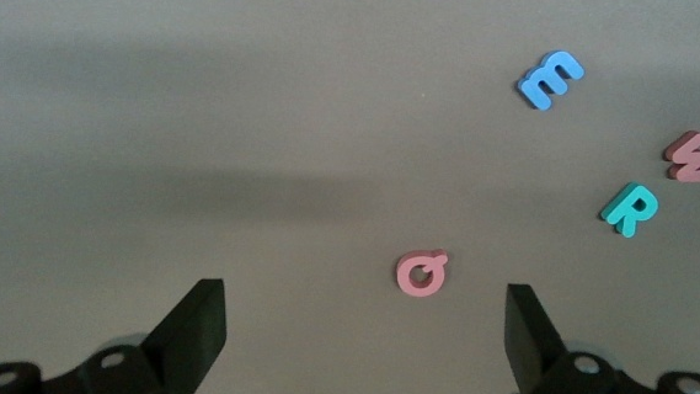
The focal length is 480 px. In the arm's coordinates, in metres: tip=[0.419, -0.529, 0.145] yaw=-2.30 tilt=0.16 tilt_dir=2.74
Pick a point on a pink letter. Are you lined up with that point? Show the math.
Pink letter: pixel (422, 273)
Going straight down, the gripper lands at: (367, 165)
Error right in the image ~ 0.035 m
Error up in the image ~ -0.083 m
Image right, in the arm's axes = (cos(yaw), sin(yaw)) = (cos(-2.30), sin(-2.30)) = (-0.666, -0.746)
Image up, in the arm's axes = (-sin(yaw), cos(yaw)) = (0.746, -0.666)
Move = error right * image right + error up * image up = 0.035 * (-0.666, -0.746) + (-0.083) * (0.746, -0.666) = (-0.085, 0.029) m
Goal = tip + move = (0.419, -0.529) + (-0.085, 0.029) = (0.334, -0.500) m
Distance to move = sqrt((-0.085)**2 + 0.029**2) = 0.090 m
Lined up (within 0.02 m)? 0.090 >= 0.02, so no
